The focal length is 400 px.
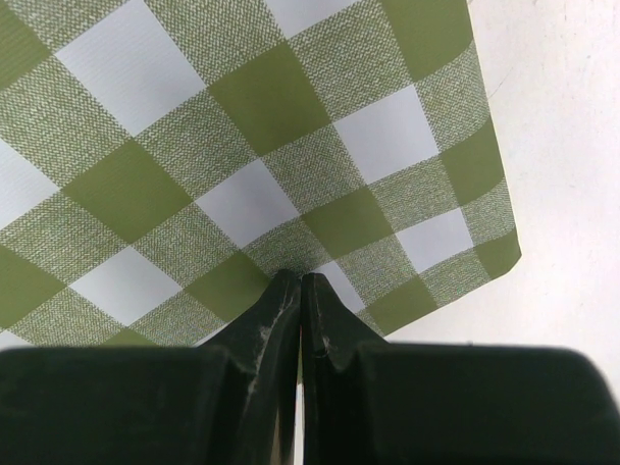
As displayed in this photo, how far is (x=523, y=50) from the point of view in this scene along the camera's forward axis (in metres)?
0.124

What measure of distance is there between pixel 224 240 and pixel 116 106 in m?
0.050

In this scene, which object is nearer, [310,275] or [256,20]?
[256,20]

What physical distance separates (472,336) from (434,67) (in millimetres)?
156

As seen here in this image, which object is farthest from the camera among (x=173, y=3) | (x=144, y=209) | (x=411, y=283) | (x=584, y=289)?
(x=584, y=289)

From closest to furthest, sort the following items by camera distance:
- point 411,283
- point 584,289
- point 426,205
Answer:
point 426,205
point 411,283
point 584,289

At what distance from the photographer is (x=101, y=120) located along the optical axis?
0.099 metres

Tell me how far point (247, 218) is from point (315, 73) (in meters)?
0.048

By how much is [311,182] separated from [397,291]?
62 mm

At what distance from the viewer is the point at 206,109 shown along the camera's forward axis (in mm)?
104

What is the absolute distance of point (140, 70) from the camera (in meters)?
0.095

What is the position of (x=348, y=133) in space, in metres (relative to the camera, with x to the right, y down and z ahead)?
(0.011, -0.029, 0.117)

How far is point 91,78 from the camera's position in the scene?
3.67 inches

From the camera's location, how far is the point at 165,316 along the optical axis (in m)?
0.140

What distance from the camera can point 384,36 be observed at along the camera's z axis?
0.336ft

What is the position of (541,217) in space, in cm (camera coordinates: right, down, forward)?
(10.2, -0.6, 17.6)

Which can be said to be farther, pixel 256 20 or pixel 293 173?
pixel 293 173

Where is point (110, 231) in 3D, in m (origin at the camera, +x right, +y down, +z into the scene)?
(-0.059, 0.000, 0.117)

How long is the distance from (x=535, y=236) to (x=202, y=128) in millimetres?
155

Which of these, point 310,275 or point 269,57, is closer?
point 269,57

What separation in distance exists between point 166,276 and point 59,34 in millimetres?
74

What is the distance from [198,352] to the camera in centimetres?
3.3

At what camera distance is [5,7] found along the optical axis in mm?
82
